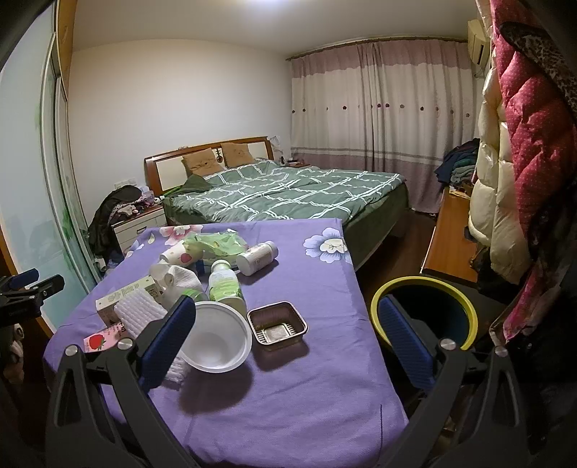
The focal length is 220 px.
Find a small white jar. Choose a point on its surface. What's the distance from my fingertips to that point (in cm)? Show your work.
Where the fingertips would meet: pixel (287, 297), depth ≈ 12.9 cm
Small white jar: pixel (258, 257), depth ≈ 41.7 cm
Forward = object depth - fingertip depth = 41.7 - 12.9 = 28.8 cm
Right of the fingertips ≈ -5.3 cm
Down from the fingertips ≈ 0.5 cm
Total distance = √(forward² + right² + down²) = √(28.8² + (-5.3)² + 0.5²) = 29.3 cm
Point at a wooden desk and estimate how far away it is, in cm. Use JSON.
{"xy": [451, 245], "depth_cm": 75.0}
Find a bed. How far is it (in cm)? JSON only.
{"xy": [289, 194], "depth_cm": 156.6}
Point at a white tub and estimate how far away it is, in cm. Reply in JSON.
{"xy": [216, 338], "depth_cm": 24.3}
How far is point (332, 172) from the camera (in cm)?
224.4
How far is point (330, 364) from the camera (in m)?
0.232
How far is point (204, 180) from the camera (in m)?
2.095
